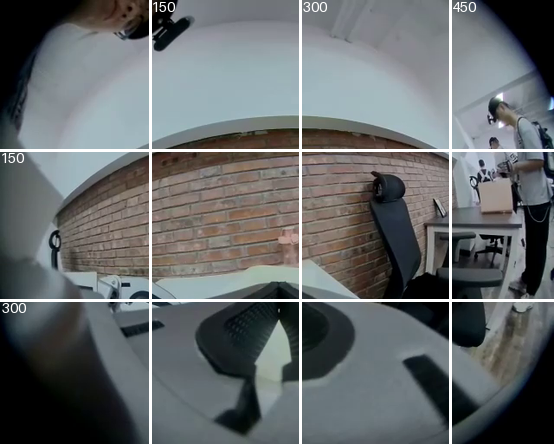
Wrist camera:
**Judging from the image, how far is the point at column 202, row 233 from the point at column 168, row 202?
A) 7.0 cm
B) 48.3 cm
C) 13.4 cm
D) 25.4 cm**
D

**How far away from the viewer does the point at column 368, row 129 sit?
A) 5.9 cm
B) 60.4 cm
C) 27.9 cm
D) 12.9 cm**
B

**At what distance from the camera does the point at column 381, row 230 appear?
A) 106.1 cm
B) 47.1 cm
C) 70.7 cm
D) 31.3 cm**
B

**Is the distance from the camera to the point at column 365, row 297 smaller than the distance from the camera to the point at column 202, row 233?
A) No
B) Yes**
A

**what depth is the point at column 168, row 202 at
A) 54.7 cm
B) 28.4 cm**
A

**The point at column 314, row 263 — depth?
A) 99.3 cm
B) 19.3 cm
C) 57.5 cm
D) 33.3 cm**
C

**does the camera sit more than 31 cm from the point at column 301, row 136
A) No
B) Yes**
B

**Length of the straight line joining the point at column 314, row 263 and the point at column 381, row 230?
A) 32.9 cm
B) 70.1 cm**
A

